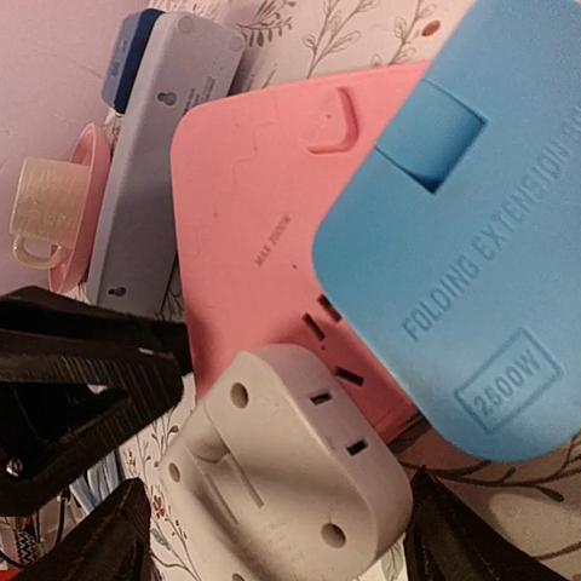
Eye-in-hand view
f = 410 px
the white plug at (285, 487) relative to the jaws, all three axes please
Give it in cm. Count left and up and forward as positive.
[-0.1, 1.7, -0.9]
